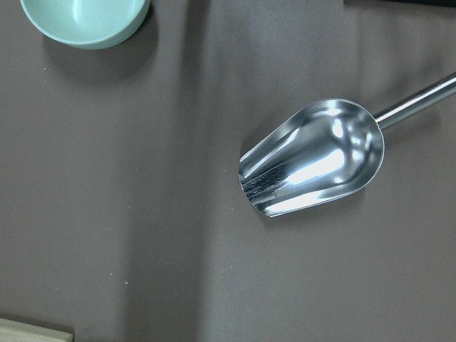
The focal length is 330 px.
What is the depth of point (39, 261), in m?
0.371
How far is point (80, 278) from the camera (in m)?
0.368
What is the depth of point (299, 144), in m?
0.341
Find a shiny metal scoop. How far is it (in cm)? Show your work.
Position in the image: (311, 156)
Edge pixels: (337, 98), (366, 184)
Size in the image = √((366 − 337)² + (184 − 98)²) = 91 px
True size ≈ 9.0 cm
Distance = focal length × true size / size in the image = 330 × 9.0 / 91 = 32.6 cm
